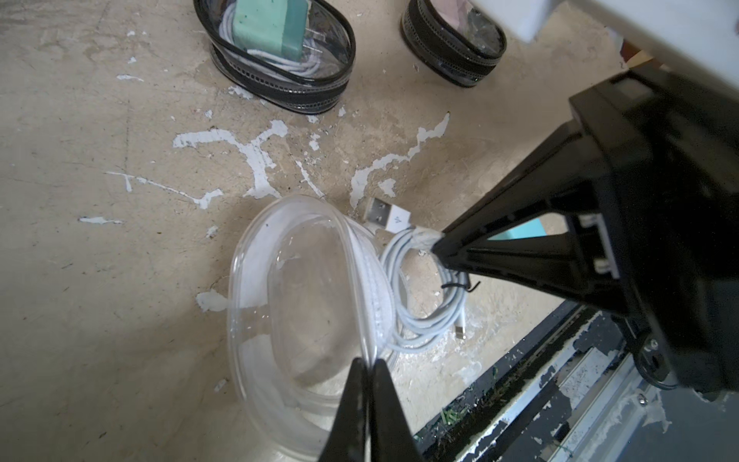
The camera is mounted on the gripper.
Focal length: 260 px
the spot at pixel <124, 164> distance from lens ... 153 millimetres
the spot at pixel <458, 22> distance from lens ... 245 millimetres
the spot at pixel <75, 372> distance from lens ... 124 millimetres
